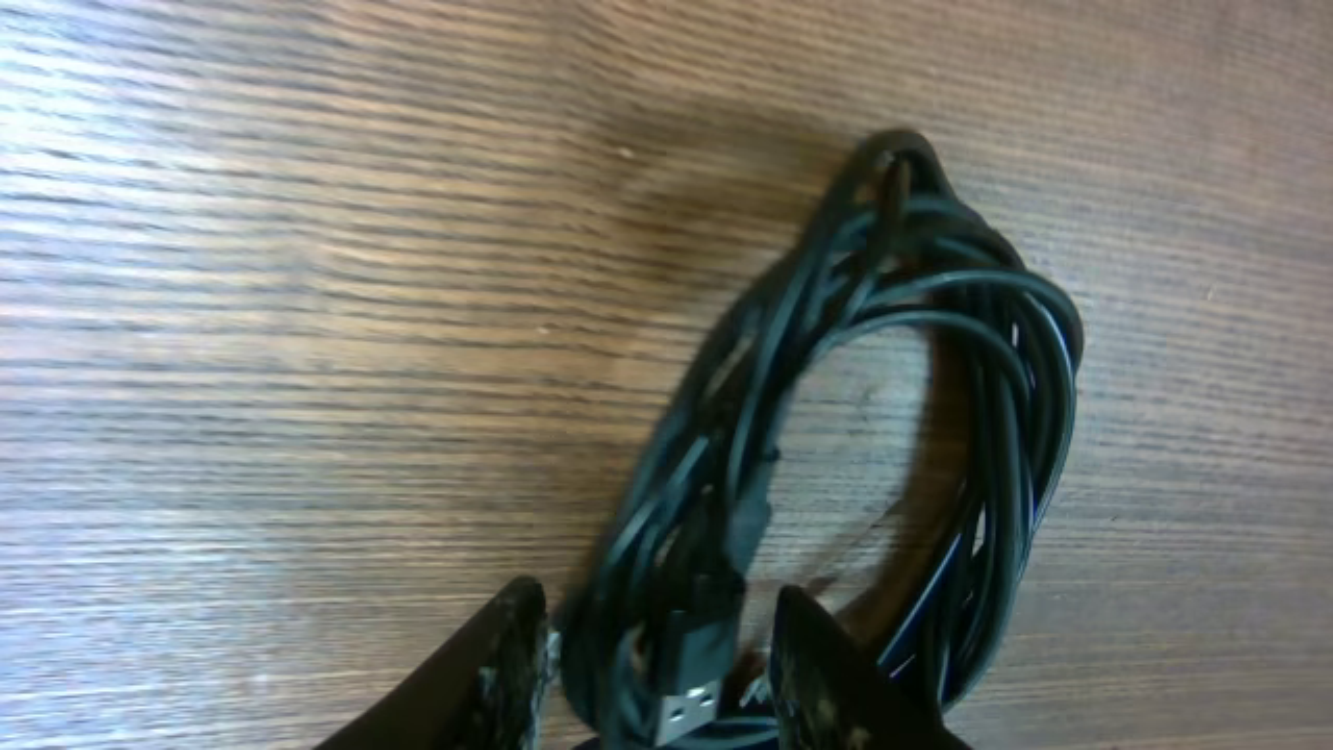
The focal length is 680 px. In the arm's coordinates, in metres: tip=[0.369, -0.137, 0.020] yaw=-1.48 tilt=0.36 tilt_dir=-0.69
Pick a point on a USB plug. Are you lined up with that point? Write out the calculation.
USB plug: pixel (688, 705)
Where the gripper would land: (631, 552)
Gap right in the picture ≈ 0.008 m
Gap up in the picture ≈ -0.023 m
Picture right, in the arm's axes = (cos(yaw), sin(yaw)) = (cos(-1.48), sin(-1.48)) = (0.091, -0.996)
Picture up, in the arm's axes = (-sin(yaw), cos(yaw)) = (0.996, 0.091)
Move = gap right · picture right + gap up · picture up = 0.008 · (0.091, -0.996) + (-0.023) · (0.996, 0.091) = (-0.022, -0.010) m
Goal = tip + move = (0.369, -0.137) + (-0.022, -0.010) = (0.347, -0.147) m
Distance to move = √((-0.022)² + (-0.010)²) = 0.024 m
Lined up (within 0.02 m)? 0.024 ≥ 0.02, so no
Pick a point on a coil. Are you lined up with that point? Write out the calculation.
Coil: pixel (979, 396)
Where the gripper would land: (631, 552)
Gap right in the picture ≈ 0.074 m
Gap up in the picture ≈ 0.021 m
Picture right, in the arm's axes = (cos(yaw), sin(yaw)) = (cos(-1.48), sin(-1.48)) = (0.091, -0.996)
Picture up, in the arm's axes = (-sin(yaw), cos(yaw)) = (0.996, 0.091)
Move = gap right · picture right + gap up · picture up = 0.074 · (0.091, -0.996) + 0.021 · (0.996, 0.091) = (0.028, -0.072) m
Goal = tip + move = (0.369, -0.137) + (0.028, -0.072) = (0.397, -0.209) m
Distance to move = √(0.028² + (-0.072)²) = 0.077 m
Lined up (within 0.02 m)? 0.077 ≥ 0.02, so no
